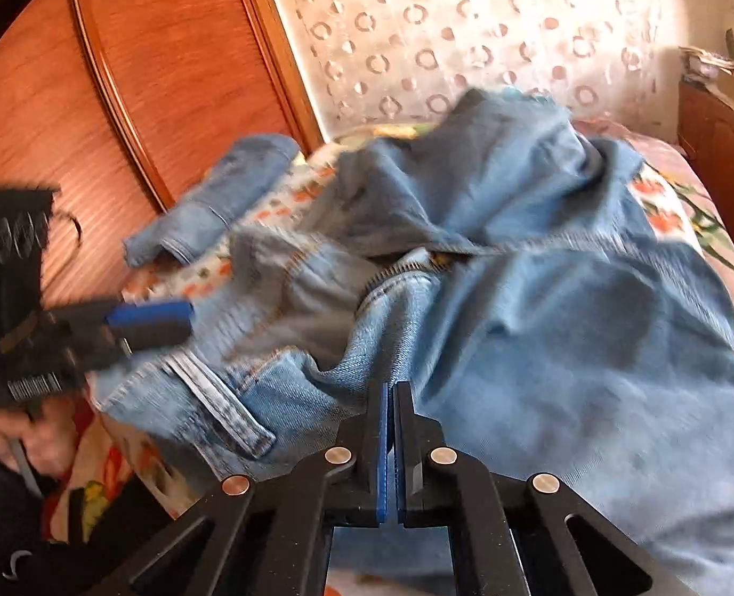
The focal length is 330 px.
How far away does the wooden wardrobe at pixel (x=150, y=77) sit from the point where this was shot?
1. 64.9 cm 2. 95.3 cm 3. 205.6 cm 4. 140.0 cm
1
What distance separates point (x=591, y=310) from the camera?
1. 33.3 cm 2. 22.3 cm 3. 14.9 cm
3
How far from the camera would you say point (x=187, y=215) is?
1. 9.2 cm 2. 18.5 cm 3. 37.1 cm
3
How much distance separates the camera from point (x=393, y=220)?
1. 17.4 cm 2. 11.4 cm 3. 26.5 cm 4. 40.5 cm
3
